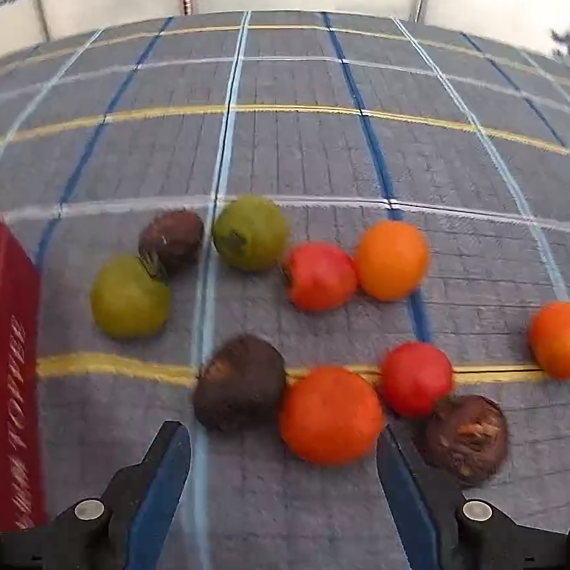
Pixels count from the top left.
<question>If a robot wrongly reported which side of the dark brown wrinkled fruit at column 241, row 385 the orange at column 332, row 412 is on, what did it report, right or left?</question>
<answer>Left.</answer>
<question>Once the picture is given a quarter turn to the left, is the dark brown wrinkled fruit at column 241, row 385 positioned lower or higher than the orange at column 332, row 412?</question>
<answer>Lower.</answer>
